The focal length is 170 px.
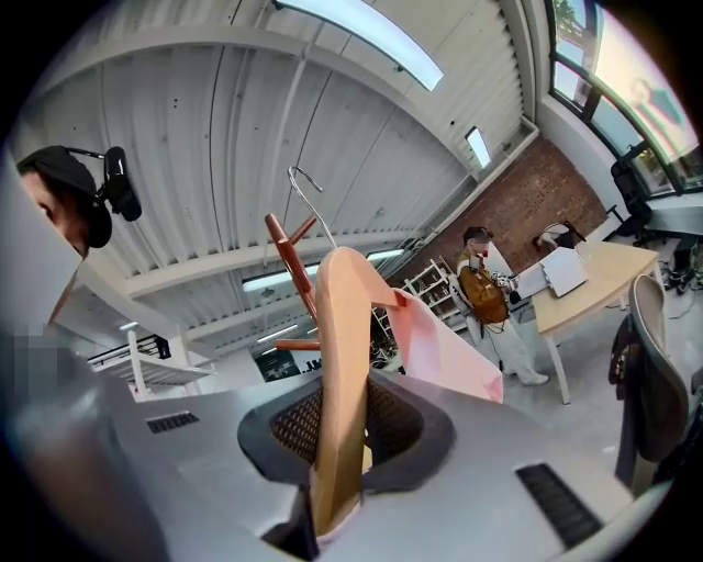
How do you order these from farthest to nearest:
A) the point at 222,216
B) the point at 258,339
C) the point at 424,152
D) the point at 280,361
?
the point at 280,361
the point at 258,339
the point at 424,152
the point at 222,216

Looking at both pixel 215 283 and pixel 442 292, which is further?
pixel 442 292

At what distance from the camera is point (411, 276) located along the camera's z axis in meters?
4.743

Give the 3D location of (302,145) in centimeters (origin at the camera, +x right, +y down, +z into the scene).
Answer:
(-40.4, -119.9, 113.1)

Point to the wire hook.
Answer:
(307, 203)

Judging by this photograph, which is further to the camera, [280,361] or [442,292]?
[280,361]

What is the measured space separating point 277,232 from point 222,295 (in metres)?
2.733

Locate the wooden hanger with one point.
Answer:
(342,330)

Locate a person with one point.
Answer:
(482, 288)

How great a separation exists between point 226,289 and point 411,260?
4486mm

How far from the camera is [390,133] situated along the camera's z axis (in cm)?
135.9

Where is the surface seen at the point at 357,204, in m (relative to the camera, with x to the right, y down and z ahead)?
(0.100, -1.157, 2.196)

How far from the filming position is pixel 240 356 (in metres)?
4.235

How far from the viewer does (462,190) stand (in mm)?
3081

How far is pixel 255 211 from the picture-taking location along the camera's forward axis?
1.468 metres

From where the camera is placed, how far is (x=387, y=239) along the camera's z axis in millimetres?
3297

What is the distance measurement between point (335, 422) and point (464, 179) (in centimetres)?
422.1

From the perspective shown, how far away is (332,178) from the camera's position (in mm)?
1605

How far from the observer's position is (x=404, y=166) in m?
1.893

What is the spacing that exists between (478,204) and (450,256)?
1412 mm
